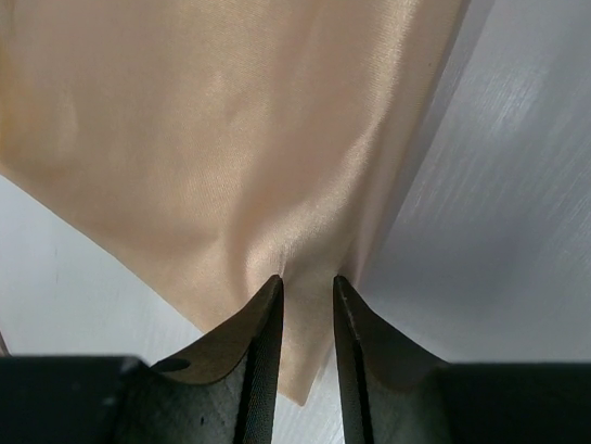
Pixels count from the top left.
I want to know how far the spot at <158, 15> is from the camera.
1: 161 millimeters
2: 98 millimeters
1
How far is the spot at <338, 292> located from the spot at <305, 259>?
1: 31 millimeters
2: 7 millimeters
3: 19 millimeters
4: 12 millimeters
1
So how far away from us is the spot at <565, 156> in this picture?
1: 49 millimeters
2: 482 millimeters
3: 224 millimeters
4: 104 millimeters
4
